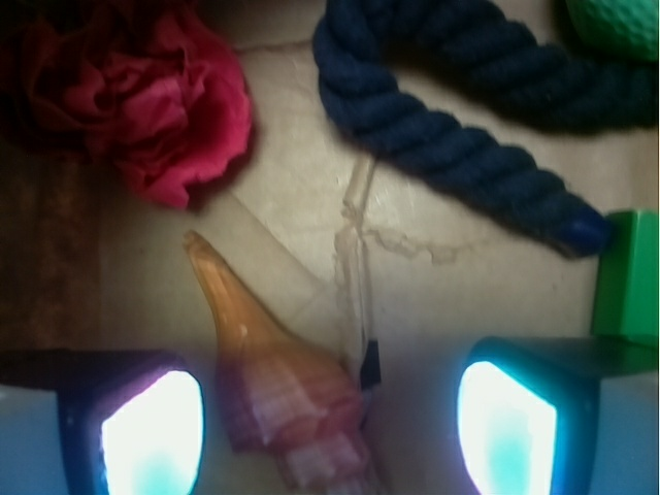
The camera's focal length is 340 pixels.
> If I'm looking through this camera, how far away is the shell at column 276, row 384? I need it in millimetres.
~75 millimetres
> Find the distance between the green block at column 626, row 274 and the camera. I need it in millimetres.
~78 millimetres
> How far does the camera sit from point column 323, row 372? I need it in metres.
~0.078 metres
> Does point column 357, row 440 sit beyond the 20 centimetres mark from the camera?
no
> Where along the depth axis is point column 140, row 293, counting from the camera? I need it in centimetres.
~11.3 centimetres
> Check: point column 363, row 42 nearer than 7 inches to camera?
yes
